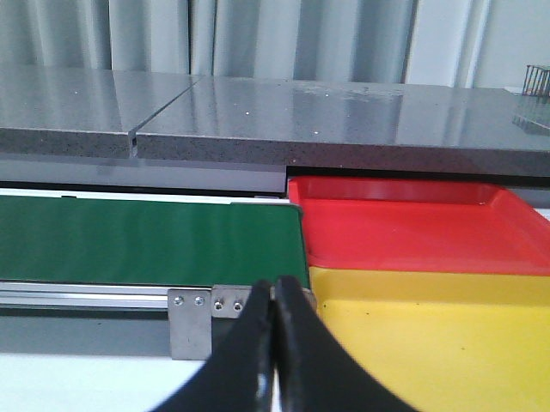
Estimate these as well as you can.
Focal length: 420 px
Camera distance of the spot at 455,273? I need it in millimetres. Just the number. 419
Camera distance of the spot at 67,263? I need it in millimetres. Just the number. 345
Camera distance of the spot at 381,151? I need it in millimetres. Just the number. 606
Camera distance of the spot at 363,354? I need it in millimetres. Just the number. 355
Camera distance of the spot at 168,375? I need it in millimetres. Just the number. 333
